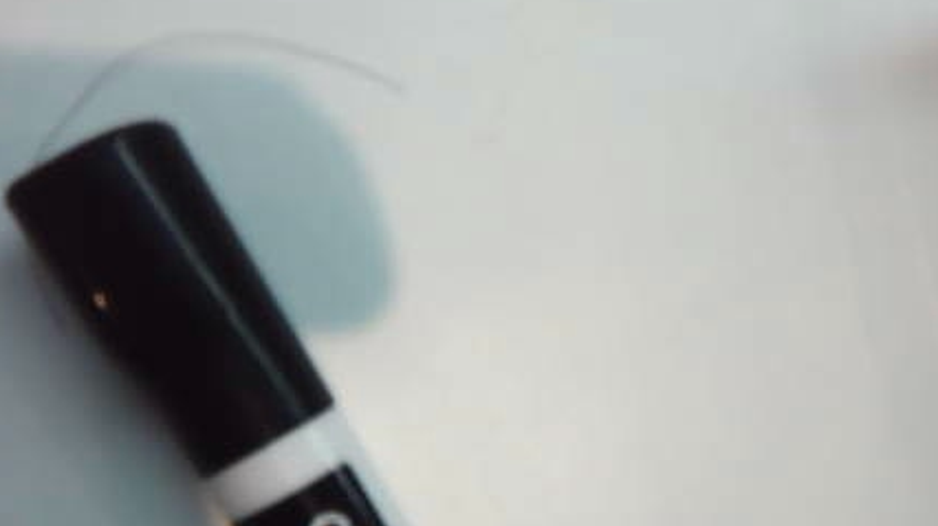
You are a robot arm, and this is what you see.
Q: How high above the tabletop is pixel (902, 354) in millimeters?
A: about 0 millimeters
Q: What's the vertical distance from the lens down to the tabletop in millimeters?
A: about 111 millimeters
